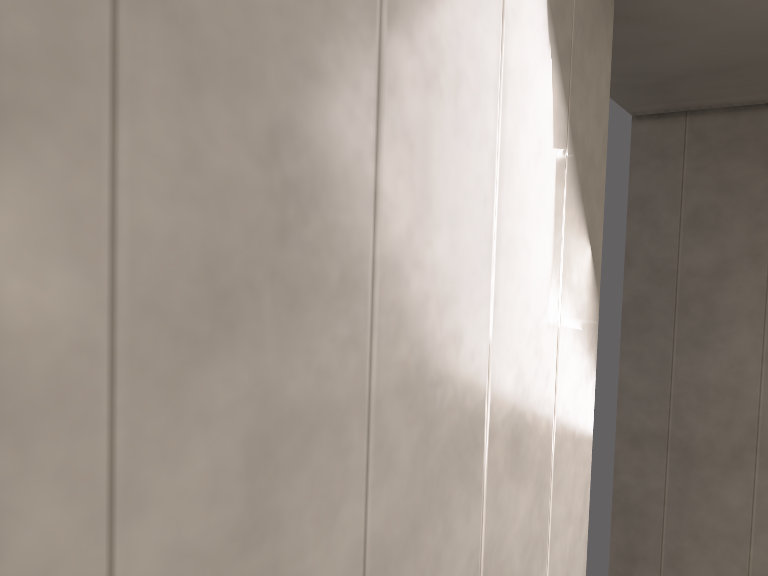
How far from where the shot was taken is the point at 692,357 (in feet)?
7.947

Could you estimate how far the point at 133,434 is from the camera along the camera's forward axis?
43.9 centimetres

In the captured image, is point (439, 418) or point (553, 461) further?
point (553, 461)

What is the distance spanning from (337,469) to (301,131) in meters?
0.332

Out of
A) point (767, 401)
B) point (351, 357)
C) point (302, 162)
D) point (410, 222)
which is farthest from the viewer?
point (767, 401)

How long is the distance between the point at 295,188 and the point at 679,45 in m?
1.525

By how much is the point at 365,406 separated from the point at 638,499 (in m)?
2.274

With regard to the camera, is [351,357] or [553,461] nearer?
[351,357]

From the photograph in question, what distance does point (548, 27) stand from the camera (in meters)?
1.043

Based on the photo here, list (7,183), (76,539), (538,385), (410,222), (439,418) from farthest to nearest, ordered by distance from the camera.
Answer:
(538,385) → (439,418) → (410,222) → (76,539) → (7,183)

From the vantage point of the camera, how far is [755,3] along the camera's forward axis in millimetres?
1396

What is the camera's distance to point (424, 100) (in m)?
0.733

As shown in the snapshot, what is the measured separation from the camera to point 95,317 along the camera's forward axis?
1.349 ft

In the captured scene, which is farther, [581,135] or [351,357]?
[581,135]

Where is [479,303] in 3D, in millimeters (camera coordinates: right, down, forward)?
(134, 22, 886)

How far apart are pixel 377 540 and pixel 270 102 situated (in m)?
0.480

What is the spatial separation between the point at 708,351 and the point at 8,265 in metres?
2.504

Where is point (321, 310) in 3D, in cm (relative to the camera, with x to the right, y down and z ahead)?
(-6.0, 2.1, 60.1)

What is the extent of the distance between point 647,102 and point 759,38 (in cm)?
68.9

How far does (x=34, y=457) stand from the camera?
1.258ft

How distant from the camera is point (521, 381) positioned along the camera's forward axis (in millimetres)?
1033

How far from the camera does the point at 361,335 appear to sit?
0.657 m

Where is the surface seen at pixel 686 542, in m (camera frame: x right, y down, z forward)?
(1.179, 0.992, 2.453)
